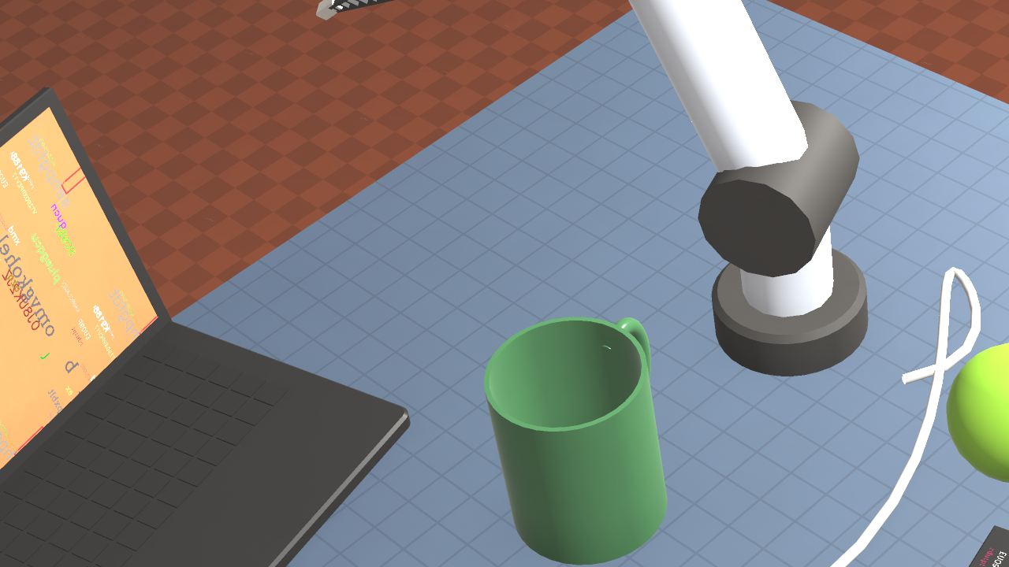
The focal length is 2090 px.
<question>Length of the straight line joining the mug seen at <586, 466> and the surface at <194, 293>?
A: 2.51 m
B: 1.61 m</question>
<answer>B: 1.61 m</answer>
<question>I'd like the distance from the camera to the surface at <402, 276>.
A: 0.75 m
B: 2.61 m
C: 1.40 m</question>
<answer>C: 1.40 m</answer>
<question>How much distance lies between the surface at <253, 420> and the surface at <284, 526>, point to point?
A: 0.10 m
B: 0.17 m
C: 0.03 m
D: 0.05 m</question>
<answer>A: 0.10 m</answer>
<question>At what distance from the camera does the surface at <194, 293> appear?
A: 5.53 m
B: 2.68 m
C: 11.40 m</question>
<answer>B: 2.68 m</answer>
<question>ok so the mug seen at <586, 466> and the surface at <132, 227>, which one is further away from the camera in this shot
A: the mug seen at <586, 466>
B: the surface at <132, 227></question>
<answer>B: the surface at <132, 227></answer>
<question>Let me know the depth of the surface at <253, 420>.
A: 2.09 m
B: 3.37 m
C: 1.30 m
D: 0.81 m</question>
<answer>C: 1.30 m</answer>
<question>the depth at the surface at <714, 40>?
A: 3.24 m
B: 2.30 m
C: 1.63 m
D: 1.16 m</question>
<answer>D: 1.16 m</answer>
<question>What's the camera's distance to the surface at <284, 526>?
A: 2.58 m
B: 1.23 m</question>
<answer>B: 1.23 m</answer>
